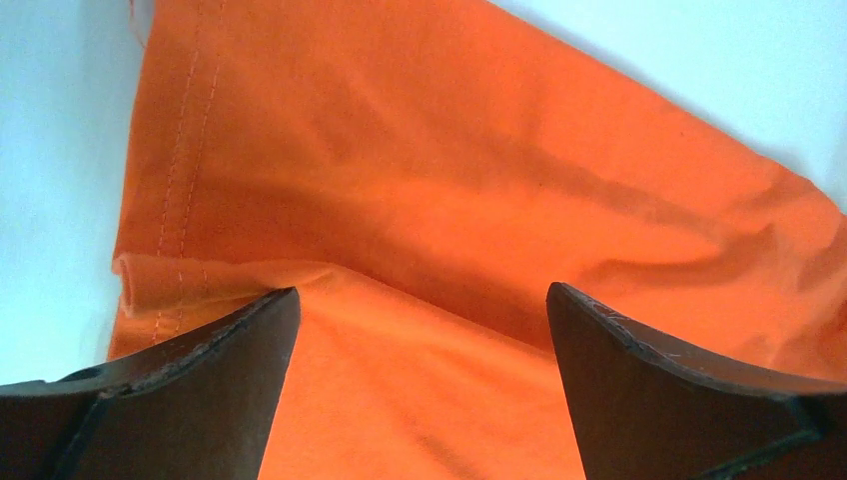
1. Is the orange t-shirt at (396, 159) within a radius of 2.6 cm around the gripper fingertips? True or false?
False.
